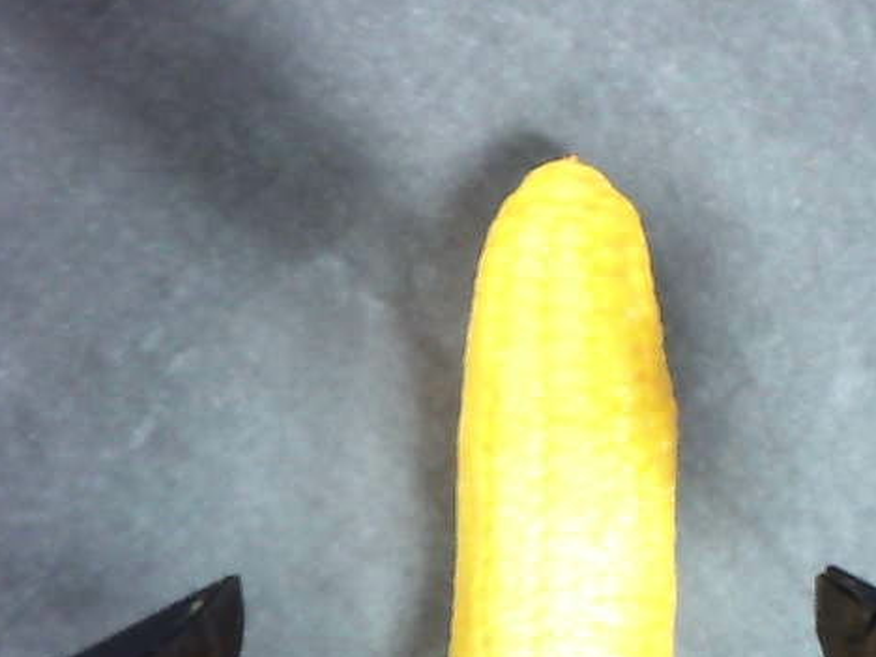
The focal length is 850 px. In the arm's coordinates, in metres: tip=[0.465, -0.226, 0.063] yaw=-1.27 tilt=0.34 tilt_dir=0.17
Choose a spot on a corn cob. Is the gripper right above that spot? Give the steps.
Corn cob: pixel (566, 541)
Going straight down, the gripper lands at: (528, 580)
Error right in the image ≈ 0.007 m
Error up in the image ≈ 0.006 m
Image right, in the arm's axes = (cos(yaw), sin(yaw)) = (cos(-1.27), sin(-1.27)) = (0.296, -0.955)
Image up, in the arm's axes = (-sin(yaw), cos(yaw)) = (0.955, 0.296)
Move = error right · image right + error up · image up = 0.007 · (0.296, -0.955) + 0.006 · (0.955, 0.296) = (0.008, -0.005) m
Target = tip + move = (0.465, -0.226) + (0.008, -0.005) = (0.473, -0.231) m
Distance to move = √(0.008² + (-0.005)²) = 0.009 m
Lined up (within 0.02 m)? 0.009 < 0.02, so yes
